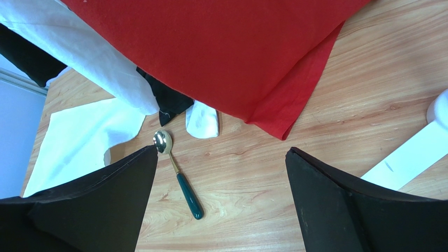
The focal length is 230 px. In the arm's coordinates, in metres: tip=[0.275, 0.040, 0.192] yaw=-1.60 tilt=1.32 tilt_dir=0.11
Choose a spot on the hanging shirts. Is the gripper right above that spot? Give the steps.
Hanging shirts: at (221, 52)
Going straight down, the gripper lands at: (292, 185)
Offset right in the image ≈ -0.013 m
Offset up in the image ≈ 0.107 m
Image right, in the arm's axes = (cos(yaw), sin(yaw)) = (cos(-1.60), sin(-1.60)) = (-0.029, -1.000)
Image up, in the arm's axes = (-sin(yaw), cos(yaw)) = (1.000, -0.029)
Move = offset right × image right + offset up × image up = -0.013 × (-0.029, -1.000) + 0.107 × (1.000, -0.029) = (0.107, 0.010) m
Goal = tip + move = (0.275, 0.040) + (0.107, 0.010) = (0.382, 0.050) m
Length of the move = √(0.107² + 0.010²) = 0.107 m
Lined up (within 0.02 m)? 0.107 ≥ 0.02, so no
